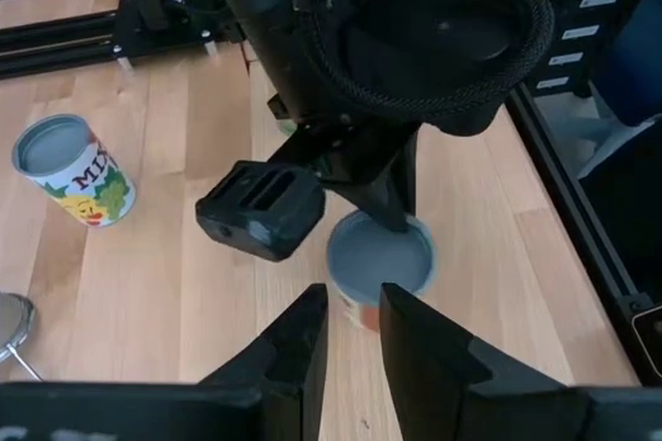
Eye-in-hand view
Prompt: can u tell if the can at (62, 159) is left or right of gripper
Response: left

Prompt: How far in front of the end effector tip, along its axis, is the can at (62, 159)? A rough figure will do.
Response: 23 cm

